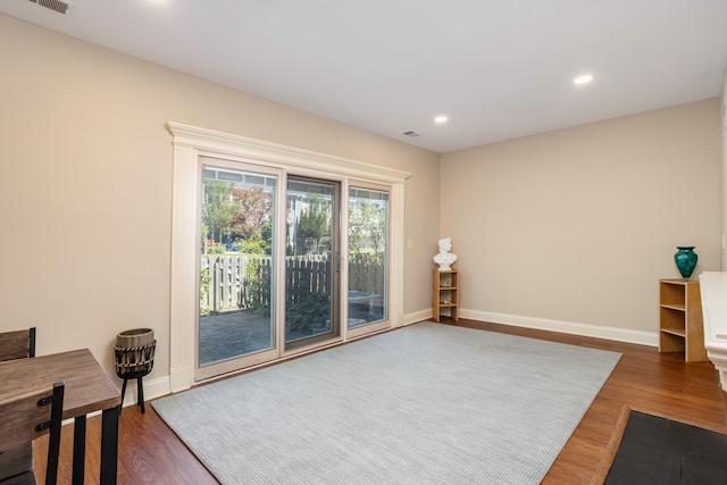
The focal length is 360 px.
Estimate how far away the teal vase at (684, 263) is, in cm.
374.8
